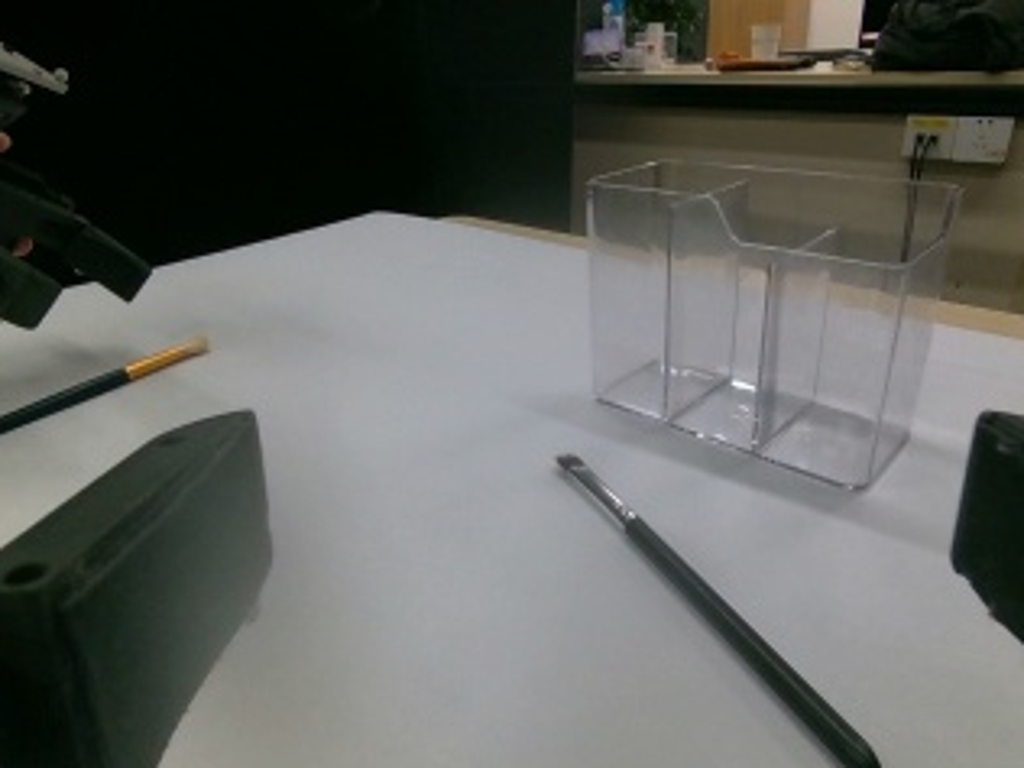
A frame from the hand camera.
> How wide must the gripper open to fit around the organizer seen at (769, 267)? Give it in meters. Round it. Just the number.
0.13
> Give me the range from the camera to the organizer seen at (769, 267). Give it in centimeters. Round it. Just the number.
24
